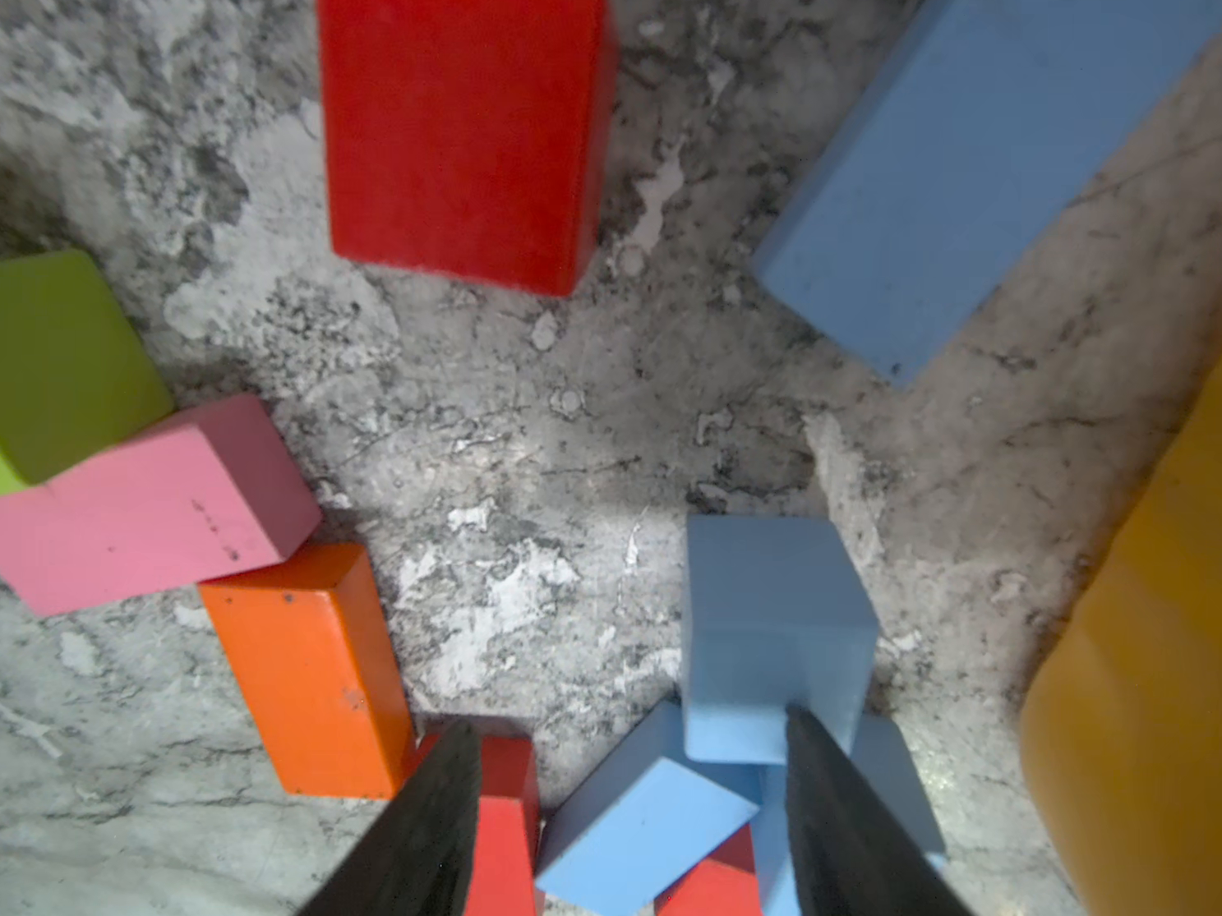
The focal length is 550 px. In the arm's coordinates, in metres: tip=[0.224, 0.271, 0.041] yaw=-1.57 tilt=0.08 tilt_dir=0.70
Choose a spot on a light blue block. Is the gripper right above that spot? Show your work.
Light blue block: at (781, 620)
Spot straight below the gripper: (645, 621)
Offset right in the picture ~ 0.022 m
Offset up in the picture ~ 0.025 m
Picture right, in the arm's axes = (cos(yaw), sin(yaw)) = (cos(-1.57), sin(-1.57)) = (0.001, -1.000)
Picture up, in the arm's axes = (-sin(yaw), cos(yaw)) = (1.000, 0.001)
Move = offset right * picture right + offset up * picture up = 0.022 * (0.001, -1.000) + 0.025 * (1.000, 0.001) = (0.025, -0.022) m
New position = tip + move = (0.224, 0.271) + (0.025, -0.022) = (0.249, 0.249) m
Distance to move = sqrt(0.025**2 + (-0.022)**2) = 0.033 m
Lined up (within 0.02 m)? 0.033 >= 0.02, so no
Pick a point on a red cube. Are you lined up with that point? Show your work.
Red cube: at (469, 55)
Spot straight below the gripper: (645, 621)
Offset right in the picture ~ -0.019 m
Offset up in the picture ~ 0.096 m
Picture right, in the arm's axes = (cos(yaw), sin(yaw)) = (cos(-1.57), sin(-1.57)) = (0.001, -1.000)
Picture up, in the arm's axes = (-sin(yaw), cos(yaw)) = (1.000, 0.001)
Move = offset right * picture right + offset up * picture up = -0.019 * (0.001, -1.000) + 0.096 * (1.000, 0.001) = (0.096, 0.019) m
New position = tip + move = (0.224, 0.271) + (0.096, 0.019) = (0.320, 0.290) m
Distance to move = sqrt(0.096**2 + 0.019**2) = 0.098 m
Lined up (within 0.02 m)? 0.098 >= 0.02, so no
